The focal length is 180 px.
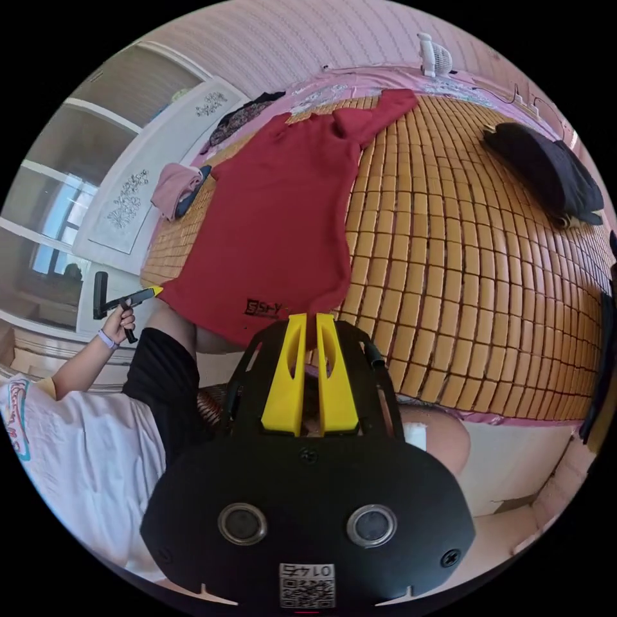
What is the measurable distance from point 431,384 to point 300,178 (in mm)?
394

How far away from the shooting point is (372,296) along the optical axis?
0.211 meters

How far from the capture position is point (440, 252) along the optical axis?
0.596 feet

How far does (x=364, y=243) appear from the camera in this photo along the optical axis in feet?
0.744

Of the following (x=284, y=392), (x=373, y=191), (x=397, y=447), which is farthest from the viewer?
(x=373, y=191)

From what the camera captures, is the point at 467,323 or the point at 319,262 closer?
the point at 467,323

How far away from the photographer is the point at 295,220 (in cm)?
27.7

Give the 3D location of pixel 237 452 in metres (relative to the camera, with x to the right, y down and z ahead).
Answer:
(-0.022, 0.042, 0.044)

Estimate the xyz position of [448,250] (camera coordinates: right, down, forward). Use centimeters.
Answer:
(17.2, -8.0, 17.7)

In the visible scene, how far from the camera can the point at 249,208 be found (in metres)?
0.328

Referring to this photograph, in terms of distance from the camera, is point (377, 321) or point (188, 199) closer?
point (377, 321)

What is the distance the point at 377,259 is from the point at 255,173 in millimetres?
371

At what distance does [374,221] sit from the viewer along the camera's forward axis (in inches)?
8.86

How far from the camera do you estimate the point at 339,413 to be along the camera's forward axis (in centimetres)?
6.1

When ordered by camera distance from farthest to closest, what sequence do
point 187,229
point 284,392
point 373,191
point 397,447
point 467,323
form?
point 187,229 > point 373,191 > point 467,323 > point 284,392 > point 397,447

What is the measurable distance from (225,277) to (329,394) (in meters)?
0.316

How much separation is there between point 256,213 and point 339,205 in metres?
0.169

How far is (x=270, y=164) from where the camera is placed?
334mm

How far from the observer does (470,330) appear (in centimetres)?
15.6

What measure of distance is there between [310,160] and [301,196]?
10.3cm

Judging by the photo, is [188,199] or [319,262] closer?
[319,262]

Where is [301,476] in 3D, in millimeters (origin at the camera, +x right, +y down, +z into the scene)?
(-2, 45, 39)

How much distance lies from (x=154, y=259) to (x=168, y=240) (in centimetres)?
16.3
